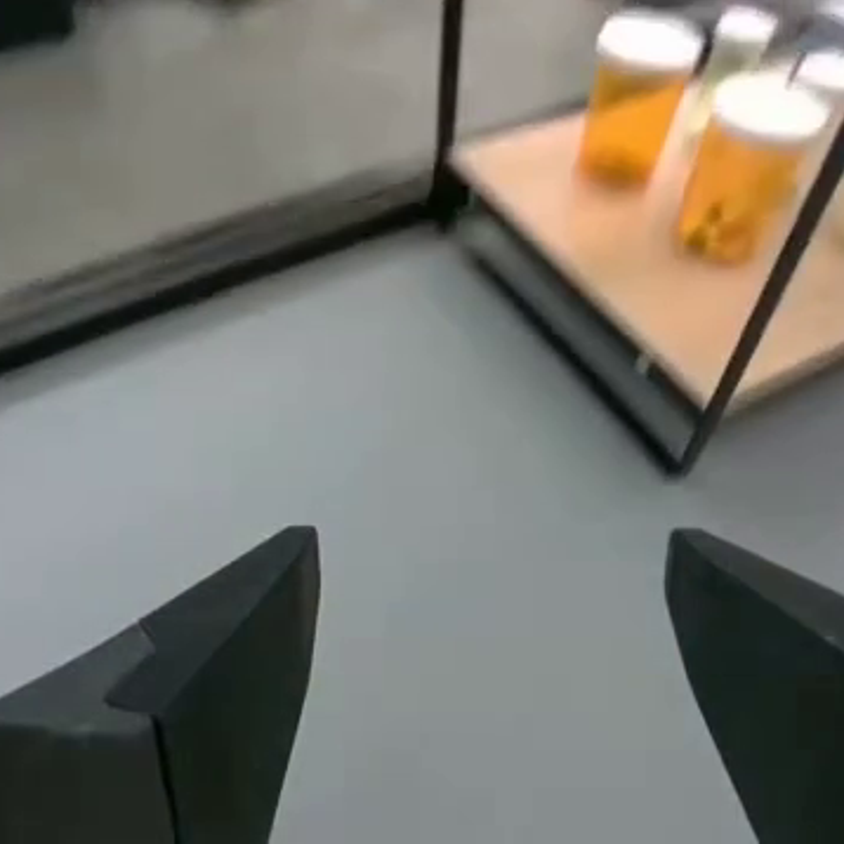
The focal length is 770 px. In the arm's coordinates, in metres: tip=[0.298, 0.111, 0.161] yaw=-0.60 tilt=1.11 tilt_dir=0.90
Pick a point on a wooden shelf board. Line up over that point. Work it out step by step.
Wooden shelf board: pixel (673, 300)
Where the gripper would land: below the picture
Error right in the picture ~ 0.129 m
Error up in the picture ~ 0.244 m
Picture right, in the arm's axes = (cos(yaw), sin(yaw)) = (cos(-0.60), sin(-0.60)) = (0.825, -0.565)
Picture up, in the arm's axes = (-sin(yaw), cos(yaw)) = (0.565, 0.825)
Move = error right * picture right + error up * picture up = 0.129 * (0.825, -0.565) + 0.244 * (0.565, 0.825) = (0.244, 0.128) m
Goal = tip + move = (0.298, 0.111) + (0.244, 0.128) = (0.542, 0.239) m
Distance to move = sqrt(0.244**2 + 0.128**2) = 0.276 m
Lined up already (within 0.02 m)? 0.276 >= 0.02, so no
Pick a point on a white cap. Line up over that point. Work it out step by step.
White cap: pixel (647, 41)
Where the gripper would land: below the picture
Error right in the picture ~ 0.108 m
Error up in the picture ~ 0.345 m
Picture right, in the arm's axes = (cos(yaw), sin(yaw)) = (cos(-0.60), sin(-0.60)) = (0.825, -0.565)
Picture up, in the arm's axes = (-sin(yaw), cos(yaw)) = (0.565, 0.825)
Move = error right * picture right + error up * picture up = 0.108 * (0.825, -0.565) + 0.345 * (0.565, 0.825) = (0.284, 0.224) m
Goal = tip + move = (0.298, 0.111) + (0.284, 0.224) = (0.582, 0.335) m
Distance to move = sqrt(0.284**2 + 0.224**2) = 0.362 m
Lined up already (within 0.02 m)? 0.362 >= 0.02, so no
